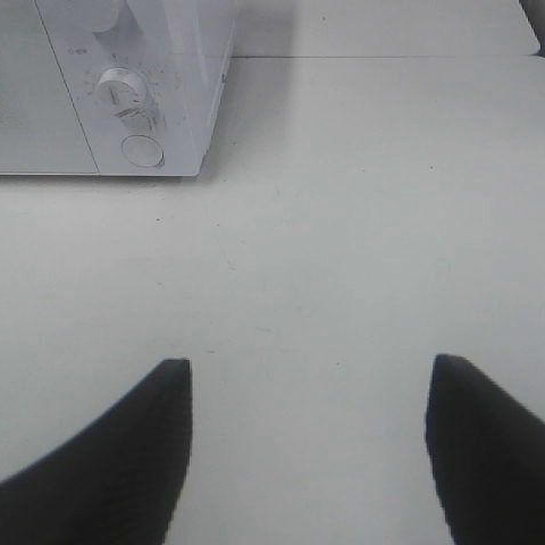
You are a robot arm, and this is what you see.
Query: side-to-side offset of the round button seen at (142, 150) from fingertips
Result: left 14.1 centimeters
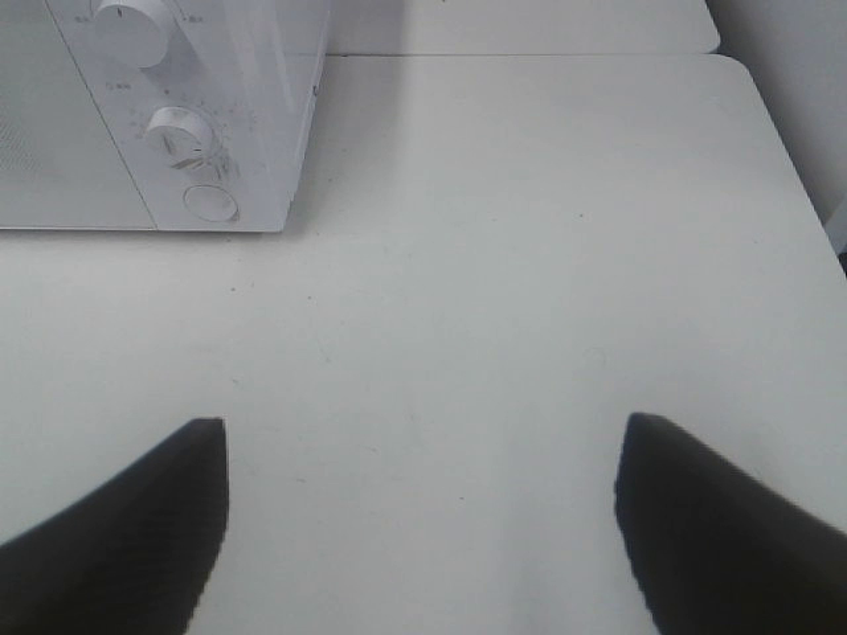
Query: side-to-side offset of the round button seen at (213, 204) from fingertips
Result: left 13.8 centimeters
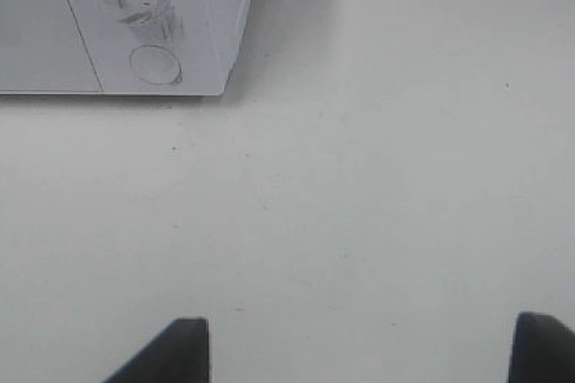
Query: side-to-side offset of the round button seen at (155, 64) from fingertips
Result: left 14.1 centimeters
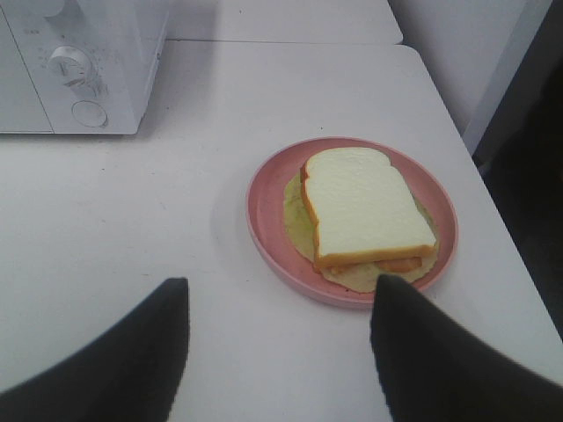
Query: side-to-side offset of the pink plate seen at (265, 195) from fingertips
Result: left 1.0 centimeters
